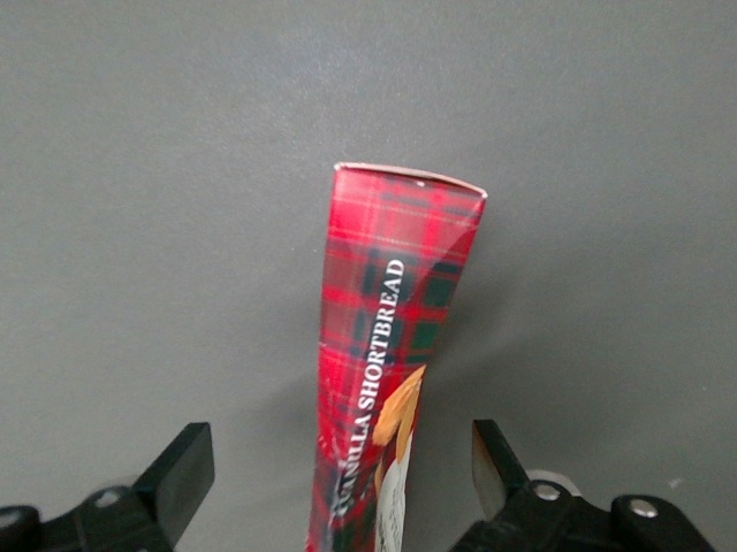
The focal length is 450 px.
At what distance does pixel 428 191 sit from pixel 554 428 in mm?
181

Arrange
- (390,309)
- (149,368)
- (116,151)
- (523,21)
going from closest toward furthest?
(390,309)
(523,21)
(116,151)
(149,368)

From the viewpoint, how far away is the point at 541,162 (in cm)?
21.7

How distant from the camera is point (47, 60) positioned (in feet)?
0.722

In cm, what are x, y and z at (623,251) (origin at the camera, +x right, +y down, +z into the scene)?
(12.6, -1.5, 22.2)

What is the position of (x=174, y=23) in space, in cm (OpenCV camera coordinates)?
(-9.5, -12.5, 21.4)

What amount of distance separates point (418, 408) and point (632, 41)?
0.680 ft

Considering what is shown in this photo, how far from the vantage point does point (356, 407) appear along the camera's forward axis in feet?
0.423

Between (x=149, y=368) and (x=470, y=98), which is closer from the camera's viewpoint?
(x=470, y=98)

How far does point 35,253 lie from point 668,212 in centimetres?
32.8

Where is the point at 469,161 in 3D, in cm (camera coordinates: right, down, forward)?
(4.8, -5.9, 21.8)

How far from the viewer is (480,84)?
21.1 centimetres

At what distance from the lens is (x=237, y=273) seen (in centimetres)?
23.5

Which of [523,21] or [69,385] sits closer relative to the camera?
[523,21]

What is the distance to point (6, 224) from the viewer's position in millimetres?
237

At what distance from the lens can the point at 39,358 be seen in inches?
9.87

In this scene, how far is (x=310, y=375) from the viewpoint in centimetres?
24.4

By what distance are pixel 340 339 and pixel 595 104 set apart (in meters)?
0.173

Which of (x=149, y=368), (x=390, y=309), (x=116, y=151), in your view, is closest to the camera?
(x=390, y=309)

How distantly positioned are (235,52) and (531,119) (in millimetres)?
146

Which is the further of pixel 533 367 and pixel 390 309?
pixel 533 367

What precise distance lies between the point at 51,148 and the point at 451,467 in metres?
0.273

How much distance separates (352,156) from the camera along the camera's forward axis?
0.724ft
